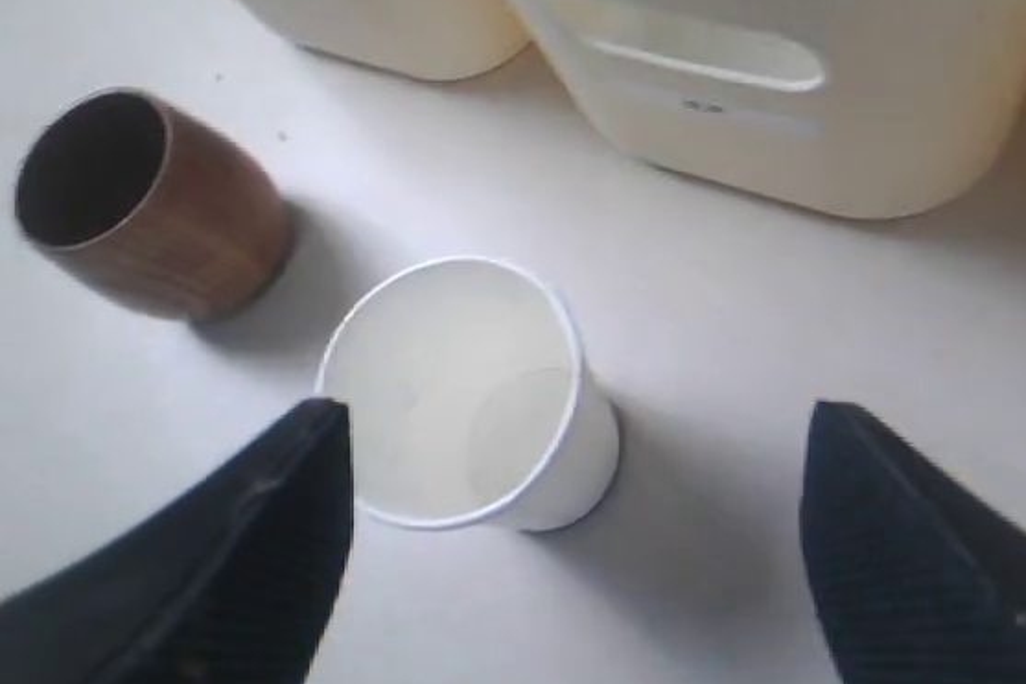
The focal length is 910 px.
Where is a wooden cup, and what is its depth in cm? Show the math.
Pixel: (166, 233)
Edge pixels: (104, 294), (205, 125)
Apparent span = sqrt((205 - 104)^2 + (294 - 125)^2) = 197 px
True span: about 6.8 cm
Distance from the camera = focal length * true span / apparent span = 910 * 6.8 / 197 = 31.4 cm
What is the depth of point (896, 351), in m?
0.29
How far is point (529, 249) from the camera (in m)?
0.34
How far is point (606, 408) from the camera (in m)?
0.28
